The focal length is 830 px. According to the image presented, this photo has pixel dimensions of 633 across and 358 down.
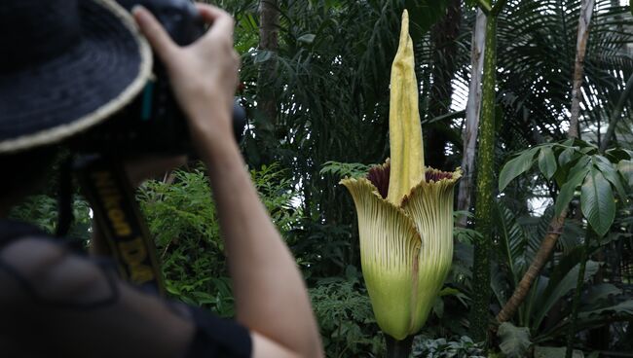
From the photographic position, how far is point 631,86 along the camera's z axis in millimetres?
3512

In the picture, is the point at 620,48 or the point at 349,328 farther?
the point at 620,48

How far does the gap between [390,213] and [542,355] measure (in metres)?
1.46

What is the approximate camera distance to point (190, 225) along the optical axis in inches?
87.4

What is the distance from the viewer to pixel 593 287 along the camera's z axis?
161 inches

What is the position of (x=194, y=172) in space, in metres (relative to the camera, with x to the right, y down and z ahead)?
(-0.39, -0.02, 2.65)

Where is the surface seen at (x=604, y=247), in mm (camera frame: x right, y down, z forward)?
(1642, 392, 4758)

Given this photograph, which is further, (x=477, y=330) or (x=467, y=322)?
(x=467, y=322)

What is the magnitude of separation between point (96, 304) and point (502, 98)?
4658 millimetres

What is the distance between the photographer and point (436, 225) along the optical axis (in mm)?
2611

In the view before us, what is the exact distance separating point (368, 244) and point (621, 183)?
863 mm

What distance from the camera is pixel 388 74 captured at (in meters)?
4.00

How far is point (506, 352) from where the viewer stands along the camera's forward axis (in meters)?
3.39

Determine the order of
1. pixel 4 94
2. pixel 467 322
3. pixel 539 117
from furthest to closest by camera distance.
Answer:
pixel 539 117, pixel 467 322, pixel 4 94

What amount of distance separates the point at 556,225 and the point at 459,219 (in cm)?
56

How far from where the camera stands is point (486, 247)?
311 cm

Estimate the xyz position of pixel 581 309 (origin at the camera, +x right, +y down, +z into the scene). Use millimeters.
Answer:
(1278, 631, 4016)

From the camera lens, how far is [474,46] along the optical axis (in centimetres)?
393

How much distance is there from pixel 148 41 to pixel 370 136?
136 inches

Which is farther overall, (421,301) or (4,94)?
(421,301)

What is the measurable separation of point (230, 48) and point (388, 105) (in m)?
3.50

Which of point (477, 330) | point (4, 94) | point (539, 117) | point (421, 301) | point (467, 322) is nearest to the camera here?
point (4, 94)

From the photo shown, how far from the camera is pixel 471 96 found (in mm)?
3904
